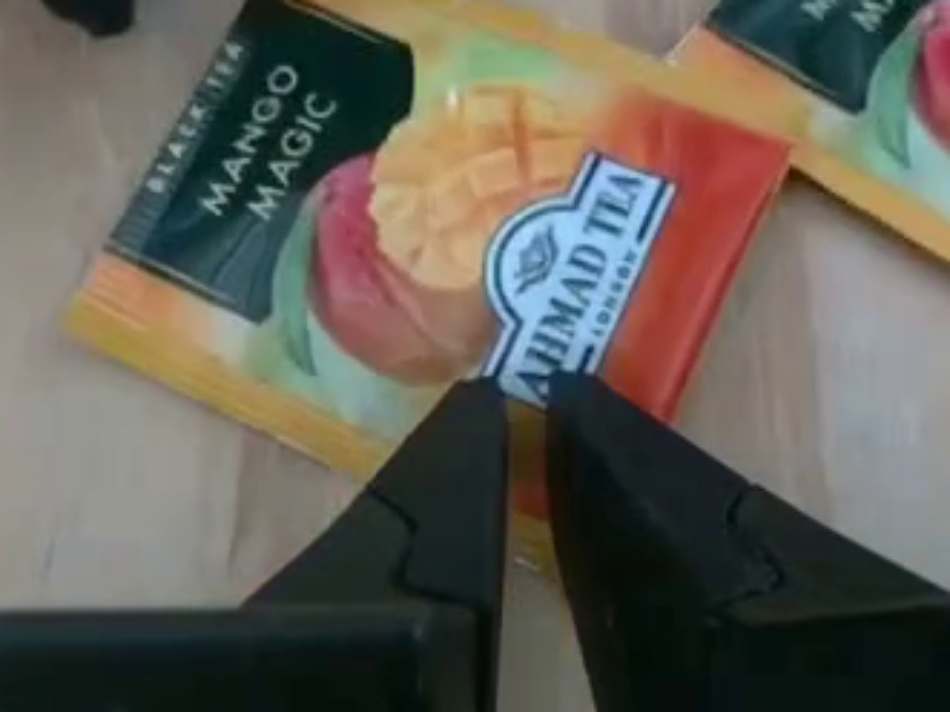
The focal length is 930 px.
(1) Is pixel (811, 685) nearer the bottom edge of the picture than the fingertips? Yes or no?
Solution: yes
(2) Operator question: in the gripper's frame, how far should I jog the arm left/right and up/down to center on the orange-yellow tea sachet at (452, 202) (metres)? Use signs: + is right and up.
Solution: -0.007, 0.021
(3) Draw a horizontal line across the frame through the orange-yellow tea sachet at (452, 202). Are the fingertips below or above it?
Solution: below
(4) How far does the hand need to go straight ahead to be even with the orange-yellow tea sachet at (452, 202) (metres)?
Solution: 0.011
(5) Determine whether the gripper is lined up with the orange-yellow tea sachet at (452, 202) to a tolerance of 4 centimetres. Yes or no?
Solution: yes
